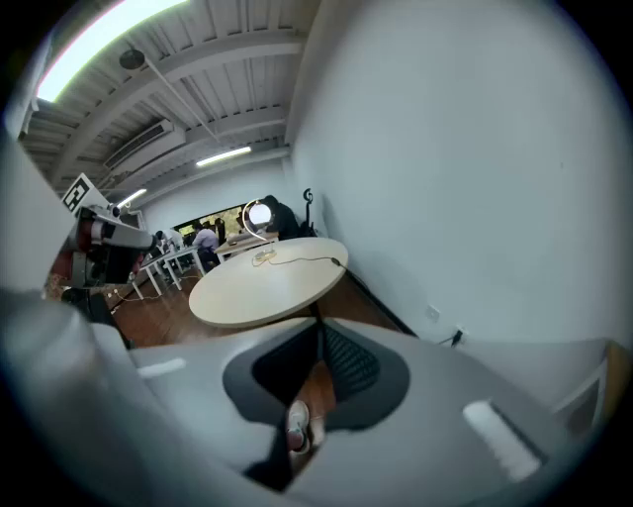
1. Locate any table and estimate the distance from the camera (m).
(266,282), 0.67 m
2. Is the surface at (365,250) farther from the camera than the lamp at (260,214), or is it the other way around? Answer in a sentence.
The surface at (365,250) is further away.
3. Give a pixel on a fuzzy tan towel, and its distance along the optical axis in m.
I don't see any fuzzy tan towel in this image.
